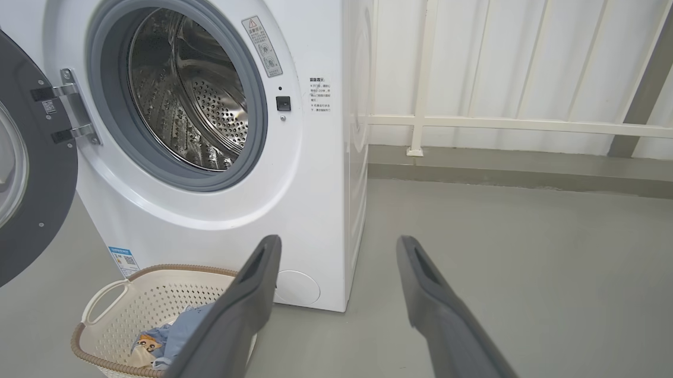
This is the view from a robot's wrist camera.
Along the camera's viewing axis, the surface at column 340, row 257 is 54.4 centimetres out.
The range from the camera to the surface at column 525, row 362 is 53.6 centimetres.
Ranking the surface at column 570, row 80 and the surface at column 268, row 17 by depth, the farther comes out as the surface at column 570, row 80.
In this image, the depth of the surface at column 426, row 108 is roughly 123.8 centimetres.
